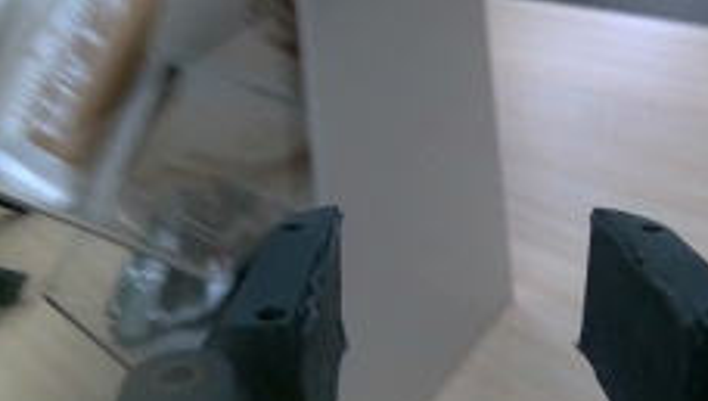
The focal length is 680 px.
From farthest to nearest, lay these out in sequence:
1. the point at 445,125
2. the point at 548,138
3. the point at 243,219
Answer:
the point at 548,138 > the point at 445,125 > the point at 243,219

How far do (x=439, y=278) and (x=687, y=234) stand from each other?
0.503ft

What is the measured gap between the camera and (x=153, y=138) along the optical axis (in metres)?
0.169

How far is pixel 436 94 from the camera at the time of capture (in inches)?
9.22

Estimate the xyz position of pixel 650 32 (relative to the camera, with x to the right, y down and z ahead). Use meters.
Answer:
(0.225, -0.128, 0.499)

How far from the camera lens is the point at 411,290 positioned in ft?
0.857

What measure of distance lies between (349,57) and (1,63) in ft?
0.293

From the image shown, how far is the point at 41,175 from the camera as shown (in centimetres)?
16.4

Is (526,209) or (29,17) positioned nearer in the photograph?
(29,17)

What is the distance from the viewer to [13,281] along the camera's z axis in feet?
1.331

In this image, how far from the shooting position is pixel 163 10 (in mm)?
160

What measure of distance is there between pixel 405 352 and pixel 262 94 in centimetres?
13.1

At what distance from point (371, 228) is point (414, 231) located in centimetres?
2.6

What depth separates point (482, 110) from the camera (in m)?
0.260

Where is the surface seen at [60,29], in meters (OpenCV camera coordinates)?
(-0.070, -0.041, 0.168)

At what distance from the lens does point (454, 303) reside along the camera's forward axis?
0.952 feet

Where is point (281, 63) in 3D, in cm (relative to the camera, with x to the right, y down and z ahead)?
(-2.0, -3.7, 18.8)

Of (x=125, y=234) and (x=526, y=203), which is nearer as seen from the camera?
(x=125, y=234)

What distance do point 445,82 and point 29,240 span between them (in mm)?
357

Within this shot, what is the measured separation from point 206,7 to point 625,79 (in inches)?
14.62

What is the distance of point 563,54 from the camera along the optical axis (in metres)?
0.504

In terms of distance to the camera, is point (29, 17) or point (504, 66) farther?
point (504, 66)

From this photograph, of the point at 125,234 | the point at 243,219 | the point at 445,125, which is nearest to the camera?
the point at 125,234
